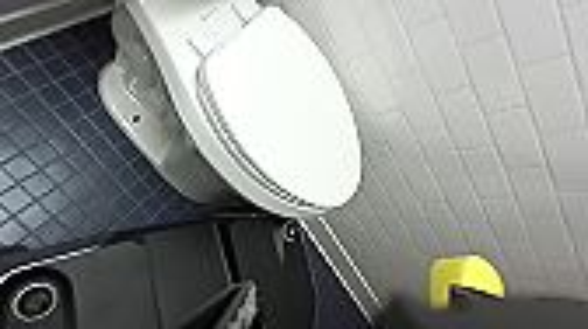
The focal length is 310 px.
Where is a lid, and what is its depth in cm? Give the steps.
Location: (278, 96)
Edges: (229, 44), (351, 193)
Span in pixels = √((351 - 229)² + (193 - 44)²) = 193 px
Actual span ≈ 41.1 cm
Distance from the camera = focal length × actual span / span in pixels = 310 × 41.1 / 193 = 66.0 cm
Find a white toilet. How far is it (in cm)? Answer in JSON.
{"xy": [222, 92], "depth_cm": 52.0}
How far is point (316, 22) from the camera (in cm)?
73.6
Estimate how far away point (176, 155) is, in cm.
85.1
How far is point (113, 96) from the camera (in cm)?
81.5
